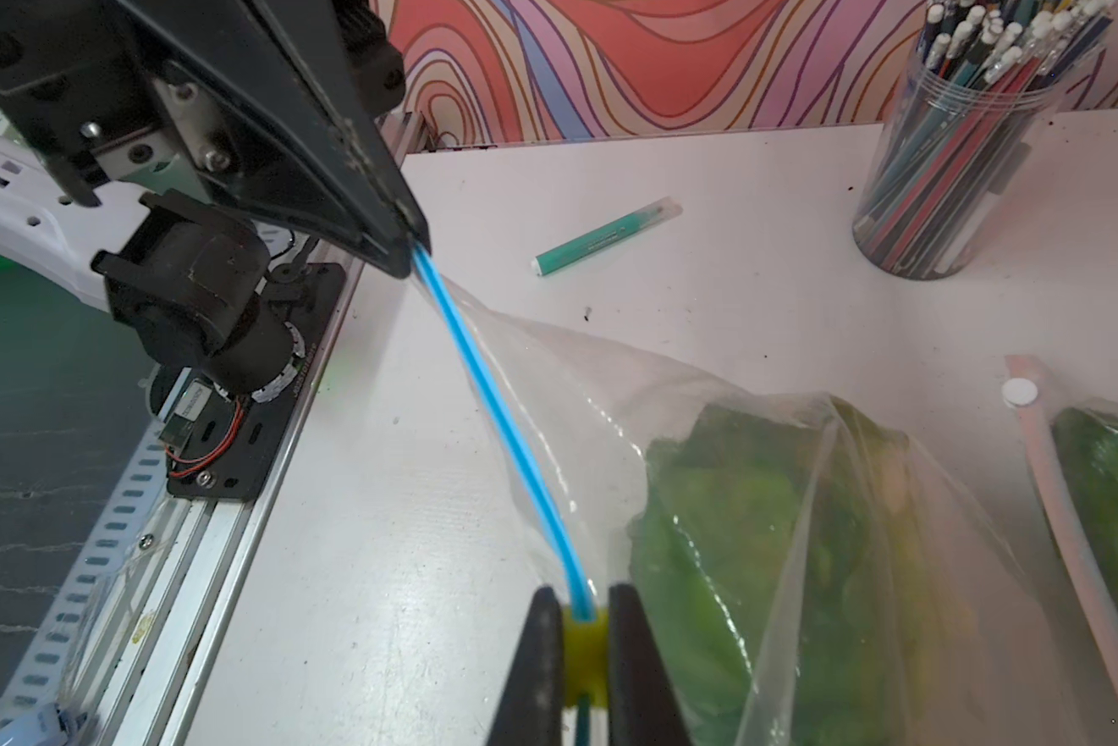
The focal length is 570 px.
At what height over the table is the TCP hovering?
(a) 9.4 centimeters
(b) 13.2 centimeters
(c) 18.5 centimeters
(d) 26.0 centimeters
(d)
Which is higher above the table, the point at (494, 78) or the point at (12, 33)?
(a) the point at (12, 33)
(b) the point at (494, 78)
(a)
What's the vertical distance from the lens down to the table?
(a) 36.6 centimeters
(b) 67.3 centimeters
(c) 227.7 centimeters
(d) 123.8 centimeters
(a)
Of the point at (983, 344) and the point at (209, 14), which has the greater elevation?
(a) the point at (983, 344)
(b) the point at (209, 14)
(b)
